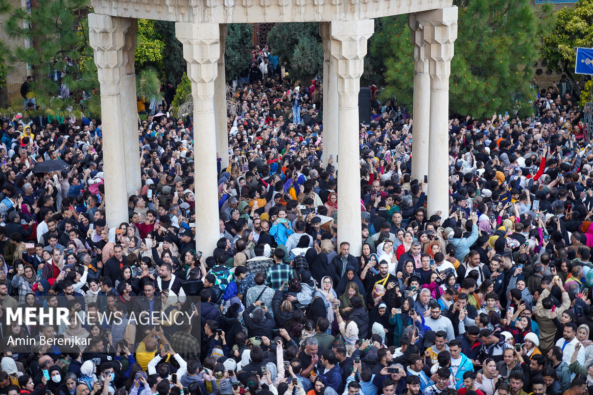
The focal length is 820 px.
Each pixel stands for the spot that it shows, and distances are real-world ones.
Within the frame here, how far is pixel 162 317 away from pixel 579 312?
5.70m

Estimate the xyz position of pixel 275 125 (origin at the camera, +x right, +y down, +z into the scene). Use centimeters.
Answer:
(-61, -208, 2383)

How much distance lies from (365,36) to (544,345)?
554cm

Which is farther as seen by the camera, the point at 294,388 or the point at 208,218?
the point at 208,218

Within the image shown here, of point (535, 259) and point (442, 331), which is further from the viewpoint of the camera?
point (535, 259)

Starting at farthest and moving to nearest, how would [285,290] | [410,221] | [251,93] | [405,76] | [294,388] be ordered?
1. [251,93]
2. [405,76]
3. [410,221]
4. [285,290]
5. [294,388]

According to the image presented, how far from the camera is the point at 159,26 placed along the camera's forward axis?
93.4 ft

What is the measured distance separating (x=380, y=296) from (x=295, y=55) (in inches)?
668

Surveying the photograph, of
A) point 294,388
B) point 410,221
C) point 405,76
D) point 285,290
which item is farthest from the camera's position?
point 405,76

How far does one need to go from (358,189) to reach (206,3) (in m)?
3.89

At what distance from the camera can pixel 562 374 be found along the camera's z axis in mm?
9768

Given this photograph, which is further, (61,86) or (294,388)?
(61,86)

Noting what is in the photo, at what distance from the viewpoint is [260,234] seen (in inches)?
541

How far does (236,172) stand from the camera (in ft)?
58.0

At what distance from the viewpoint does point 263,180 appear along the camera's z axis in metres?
16.9

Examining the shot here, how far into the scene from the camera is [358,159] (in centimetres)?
1333

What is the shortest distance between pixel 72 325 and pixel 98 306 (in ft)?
1.97

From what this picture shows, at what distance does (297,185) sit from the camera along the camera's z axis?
16579 mm

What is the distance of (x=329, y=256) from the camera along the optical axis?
13.1 meters

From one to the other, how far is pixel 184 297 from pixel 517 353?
4666 millimetres

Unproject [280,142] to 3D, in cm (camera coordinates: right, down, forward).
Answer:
(-42, -139, 2086)

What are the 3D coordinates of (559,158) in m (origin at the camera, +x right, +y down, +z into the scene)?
(5.83, -0.86, 18.11)

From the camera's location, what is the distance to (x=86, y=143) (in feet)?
66.2
